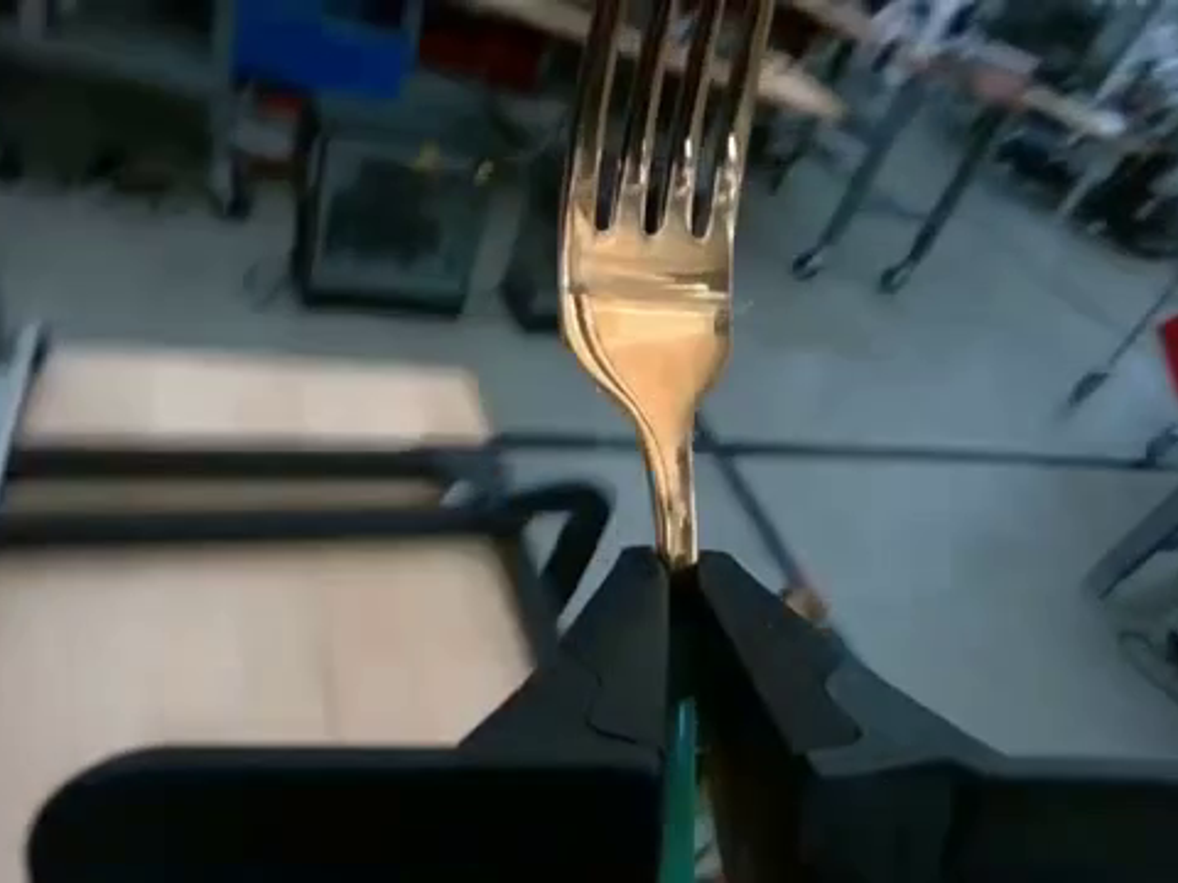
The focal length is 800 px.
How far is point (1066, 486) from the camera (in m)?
2.854
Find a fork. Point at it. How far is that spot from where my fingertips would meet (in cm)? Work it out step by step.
Where the fingertips would meet: at (677, 581), depth ≈ 10.9 cm
Fork: at (641, 253), depth ≈ 11.2 cm
Forward = object depth - fingertip depth = 11.2 - 10.9 = 0.3 cm
Right of the fingertips ≈ -0.5 cm
Down from the fingertips ≈ -4.6 cm
Distance = sqrt(forward^2 + right^2 + down^2) = sqrt(0.3^2 + (-0.5)^2 + (-4.6)^2) = 4.6 cm
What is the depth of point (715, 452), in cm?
227.0
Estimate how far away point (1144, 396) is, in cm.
382.0
